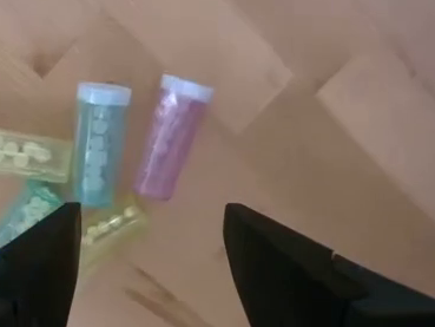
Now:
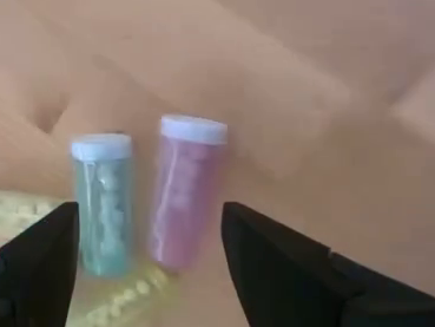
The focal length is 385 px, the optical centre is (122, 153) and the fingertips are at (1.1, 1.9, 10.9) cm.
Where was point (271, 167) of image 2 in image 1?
[232, 124]
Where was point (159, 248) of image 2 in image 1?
[143, 184]
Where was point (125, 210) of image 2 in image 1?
[112, 151]
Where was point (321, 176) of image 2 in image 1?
[265, 136]
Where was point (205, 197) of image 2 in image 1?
[185, 146]
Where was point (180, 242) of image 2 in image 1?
[160, 181]
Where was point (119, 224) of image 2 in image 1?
[104, 164]
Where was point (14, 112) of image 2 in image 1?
[10, 54]
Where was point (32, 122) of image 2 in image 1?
[27, 64]
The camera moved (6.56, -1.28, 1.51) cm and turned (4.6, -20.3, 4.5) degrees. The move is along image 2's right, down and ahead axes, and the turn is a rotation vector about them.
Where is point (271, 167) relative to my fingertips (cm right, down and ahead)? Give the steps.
Match in image 1: (232, 124)
Lens distortion: small
With the camera's turn undone = (232, 124) rotated by (-4.6, 20.3, -4.5) degrees = (401, 137)
Parallax in x = 401 - 271 = 130 px
Pixels from centre = 401 - 122 = 279 px
Depth = (focal length × move right - pixels from centre × move ahead) / parallax = (385 × 6.56 - 279 × 1.51) / 130 = (2525.6 - 421.29) / 130 = 2104.31 / 130 = 16.2 cm
Right of the camera = (x - centre x) × depth / focal length = (271 - 122) × 16.2 / 385 = 6.3 cm
Down from the camera = (y - centre y) × depth / focal length = (167 - 153) × 16.2 / 385 = 0.6 cm
Offset = (right, down, depth) - fingertips = (6.3, 0.6, 16.2) - (1.1, 1.9, 10.9) = (5.2, -1.3, 5.3) cm
Would closing now pinch that exact spot? no
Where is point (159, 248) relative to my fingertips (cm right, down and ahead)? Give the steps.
Match in image 1: (143, 184)
Lens distortion: small
With the camera's turn undone = (143, 184) rotated by (-4.6, 20.3, -4.5) degrees = (294, 212)
Parallax in x = 294 - 159 = 135 px
Pixels from centre = 294 - 122 = 172 px
Depth = (focal length × move right - pixels from centre × move ahead) / parallax = (385 × 6.56 - 172 × 1.51) / 135 = (2525.6 - 259.72) / 135 = 2265.88 / 135 = 16.8 cm
Right of the camera = (x - centre x) × depth / focal length = (159 - 122) × 16.8 / 385 = 1.6 cm
Down from the camera = (y - centre y) × depth / focal length = (248 - 153) × 16.8 / 385 = 4.1 cm
Offset = (right, down, depth) - fingertips = (1.6, 4.1, 16.8) - (1.1, 1.9, 10.9) = (0.5, 2.2, 5.9) cm
Would closing now pinch that exact spot? no
